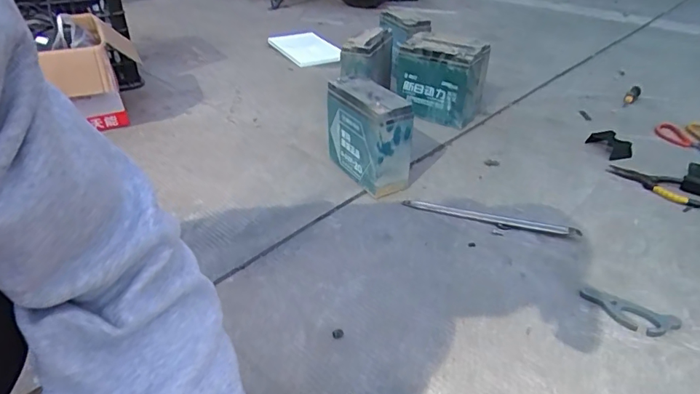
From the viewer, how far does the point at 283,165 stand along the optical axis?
936 mm

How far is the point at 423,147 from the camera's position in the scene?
99.2 cm

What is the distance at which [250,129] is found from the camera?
1063mm

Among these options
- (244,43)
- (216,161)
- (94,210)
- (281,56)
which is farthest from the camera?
(244,43)

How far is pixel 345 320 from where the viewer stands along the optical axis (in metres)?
0.616

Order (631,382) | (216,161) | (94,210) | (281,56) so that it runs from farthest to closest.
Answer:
(281,56), (216,161), (631,382), (94,210)

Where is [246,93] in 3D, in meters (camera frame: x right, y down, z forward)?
(-0.269, -0.269, 1.222)

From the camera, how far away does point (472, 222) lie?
78.8cm

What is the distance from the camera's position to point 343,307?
2.091ft

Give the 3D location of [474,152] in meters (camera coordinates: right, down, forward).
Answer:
(0.258, -0.093, 0.982)

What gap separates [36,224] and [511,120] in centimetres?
108.2

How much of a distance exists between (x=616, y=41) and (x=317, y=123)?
1.281 meters

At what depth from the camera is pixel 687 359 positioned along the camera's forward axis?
57.3 centimetres

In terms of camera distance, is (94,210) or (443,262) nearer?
(94,210)

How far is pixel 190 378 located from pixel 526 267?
0.559 metres

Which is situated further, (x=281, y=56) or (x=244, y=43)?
(x=244, y=43)

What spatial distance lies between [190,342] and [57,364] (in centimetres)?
6.9

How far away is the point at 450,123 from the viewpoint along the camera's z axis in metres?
1.075

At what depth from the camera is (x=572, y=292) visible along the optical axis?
26.25 inches

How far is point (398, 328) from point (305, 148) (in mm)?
494

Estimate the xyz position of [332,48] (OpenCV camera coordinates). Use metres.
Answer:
(-0.054, -0.448, 1.422)

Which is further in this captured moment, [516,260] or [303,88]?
[303,88]

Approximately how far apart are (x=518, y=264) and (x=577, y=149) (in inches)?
17.18
